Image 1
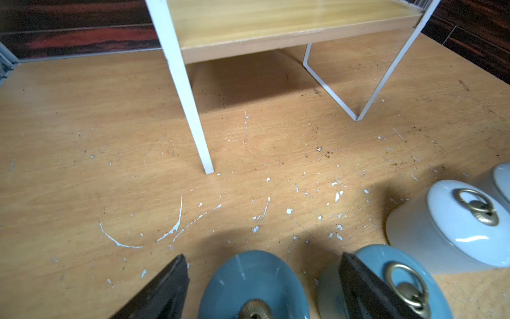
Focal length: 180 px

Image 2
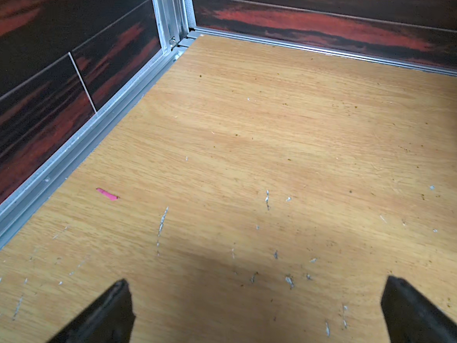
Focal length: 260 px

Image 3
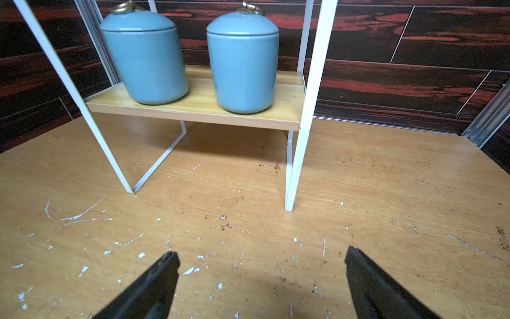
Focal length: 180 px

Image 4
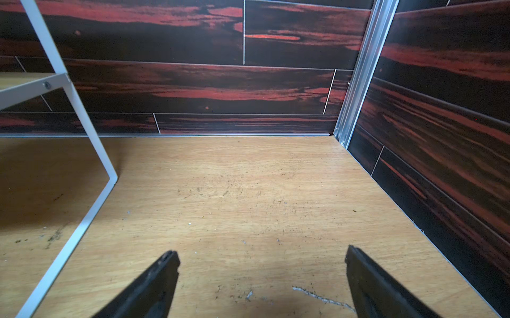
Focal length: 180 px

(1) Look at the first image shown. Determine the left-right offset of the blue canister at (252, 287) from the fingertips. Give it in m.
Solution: left by 0.006 m
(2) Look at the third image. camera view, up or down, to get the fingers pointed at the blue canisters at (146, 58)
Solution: up
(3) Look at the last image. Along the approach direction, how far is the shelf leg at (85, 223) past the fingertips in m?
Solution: 0.109 m
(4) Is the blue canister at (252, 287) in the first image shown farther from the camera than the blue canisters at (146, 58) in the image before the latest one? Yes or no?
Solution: no
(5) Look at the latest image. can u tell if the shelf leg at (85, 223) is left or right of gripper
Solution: left
